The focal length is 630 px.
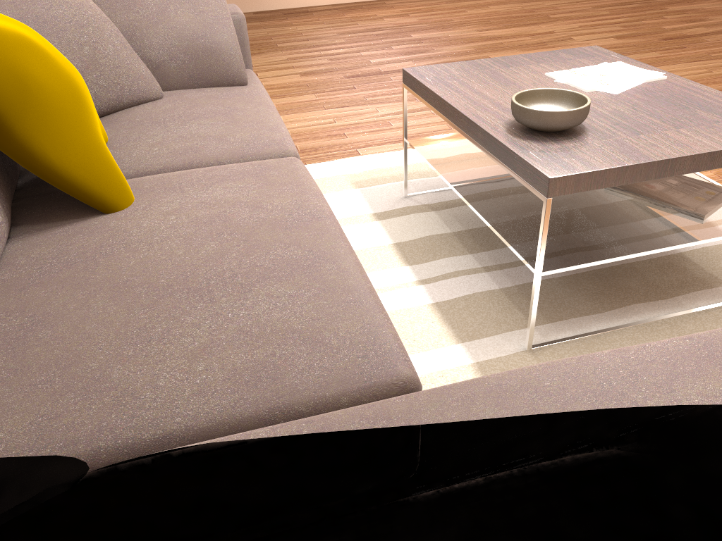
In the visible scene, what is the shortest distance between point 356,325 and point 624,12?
19.5ft

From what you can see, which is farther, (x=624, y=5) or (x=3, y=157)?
(x=624, y=5)

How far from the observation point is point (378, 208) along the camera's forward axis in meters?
2.65

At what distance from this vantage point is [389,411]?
897mm

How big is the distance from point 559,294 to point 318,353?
1.28 m

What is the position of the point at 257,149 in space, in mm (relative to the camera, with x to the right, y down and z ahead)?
(-296, -347, 1794)

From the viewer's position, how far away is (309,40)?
542 cm

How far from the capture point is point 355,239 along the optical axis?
2.44 meters

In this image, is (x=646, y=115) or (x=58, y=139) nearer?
(x=58, y=139)

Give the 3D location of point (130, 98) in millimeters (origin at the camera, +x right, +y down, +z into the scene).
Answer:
(-754, -565, 2048)

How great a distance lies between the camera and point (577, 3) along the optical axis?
6345 millimetres

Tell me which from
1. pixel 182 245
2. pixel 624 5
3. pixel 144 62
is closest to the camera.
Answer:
pixel 182 245

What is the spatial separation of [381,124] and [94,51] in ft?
6.18

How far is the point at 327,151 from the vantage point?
10.6 ft

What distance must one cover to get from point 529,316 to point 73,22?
1.59 meters

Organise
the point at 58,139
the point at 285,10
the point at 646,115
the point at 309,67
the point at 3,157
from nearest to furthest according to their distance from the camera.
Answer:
the point at 58,139 → the point at 3,157 → the point at 646,115 → the point at 309,67 → the point at 285,10

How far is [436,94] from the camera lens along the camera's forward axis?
2.14 m

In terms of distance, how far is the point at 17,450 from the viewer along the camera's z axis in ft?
2.87

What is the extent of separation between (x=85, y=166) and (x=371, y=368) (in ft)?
2.79

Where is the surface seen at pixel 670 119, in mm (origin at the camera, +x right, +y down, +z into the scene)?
(910, -445, 1840)

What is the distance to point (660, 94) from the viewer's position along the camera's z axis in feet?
6.70

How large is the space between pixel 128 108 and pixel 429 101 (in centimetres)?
102
